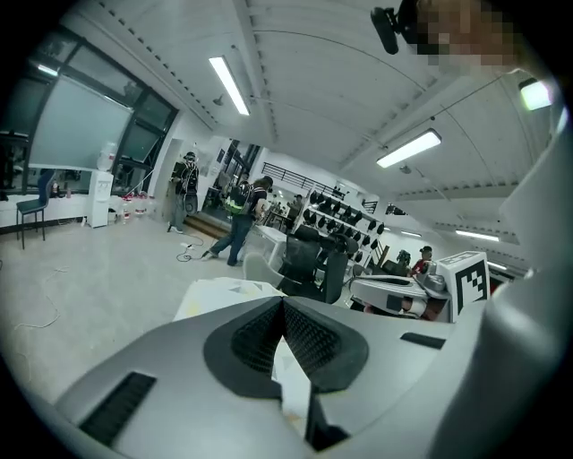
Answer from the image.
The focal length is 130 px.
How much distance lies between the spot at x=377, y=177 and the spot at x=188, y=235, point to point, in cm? About 477 cm
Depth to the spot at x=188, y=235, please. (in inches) About 98 in
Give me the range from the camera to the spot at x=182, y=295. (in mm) About 1159 mm
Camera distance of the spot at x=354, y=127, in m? About 1.83 m
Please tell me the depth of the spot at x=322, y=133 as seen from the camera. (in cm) About 236 cm
